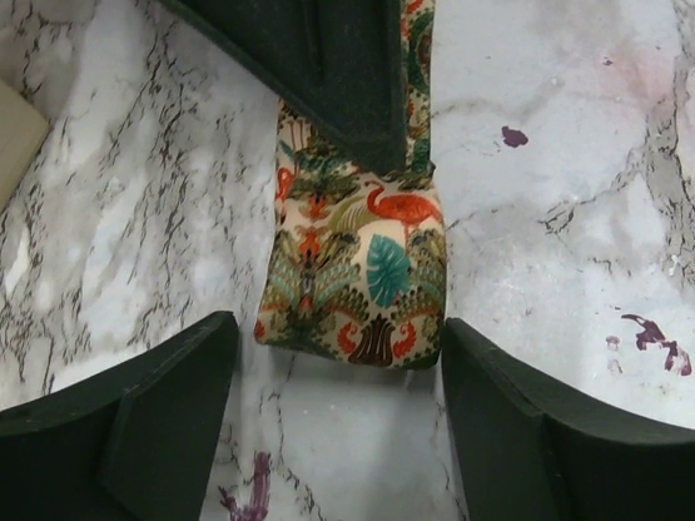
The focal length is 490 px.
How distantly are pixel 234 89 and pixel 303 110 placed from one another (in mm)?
50

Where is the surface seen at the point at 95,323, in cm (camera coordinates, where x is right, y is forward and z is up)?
(-8.0, 15.5, -2.0)

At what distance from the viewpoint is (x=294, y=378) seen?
15.0 cm

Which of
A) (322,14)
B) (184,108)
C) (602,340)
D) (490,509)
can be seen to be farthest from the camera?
(184,108)

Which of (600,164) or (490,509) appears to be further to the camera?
(600,164)

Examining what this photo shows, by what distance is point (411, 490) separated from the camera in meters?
0.140

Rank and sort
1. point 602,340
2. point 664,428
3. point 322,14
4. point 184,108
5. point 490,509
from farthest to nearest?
1. point 184,108
2. point 602,340
3. point 322,14
4. point 490,509
5. point 664,428

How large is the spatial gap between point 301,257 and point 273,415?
0.051 meters

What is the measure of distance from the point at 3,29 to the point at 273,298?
0.161 metres

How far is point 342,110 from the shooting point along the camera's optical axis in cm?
14.3

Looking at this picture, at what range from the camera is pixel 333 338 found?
0.412 feet

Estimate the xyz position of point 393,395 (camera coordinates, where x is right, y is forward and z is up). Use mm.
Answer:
(14, 148, -41)

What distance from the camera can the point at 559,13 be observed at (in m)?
0.189

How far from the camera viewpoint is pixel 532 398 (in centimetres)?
8.4

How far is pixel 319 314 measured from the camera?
12.6 centimetres

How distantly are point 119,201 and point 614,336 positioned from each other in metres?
0.168

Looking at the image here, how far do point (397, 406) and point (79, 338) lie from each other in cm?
10.2

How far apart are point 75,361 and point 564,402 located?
140 millimetres

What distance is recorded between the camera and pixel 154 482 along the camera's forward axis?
0.093m

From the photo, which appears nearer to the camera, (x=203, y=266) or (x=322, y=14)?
(x=322, y=14)

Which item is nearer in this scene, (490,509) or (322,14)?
(490,509)

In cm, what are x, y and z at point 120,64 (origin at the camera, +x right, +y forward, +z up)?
(-8.4, 18.4, 7.3)

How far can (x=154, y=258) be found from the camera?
16.1 cm
